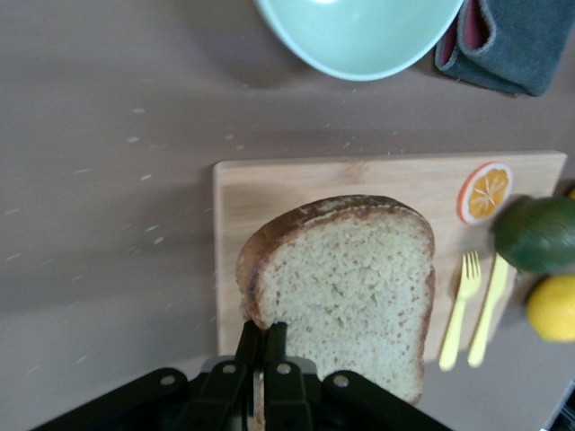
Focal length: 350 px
- Give the pixel coordinates of the cutting board.
- <350, 174>
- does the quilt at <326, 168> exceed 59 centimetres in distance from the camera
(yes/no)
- Not found.
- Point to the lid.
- Not in the image.
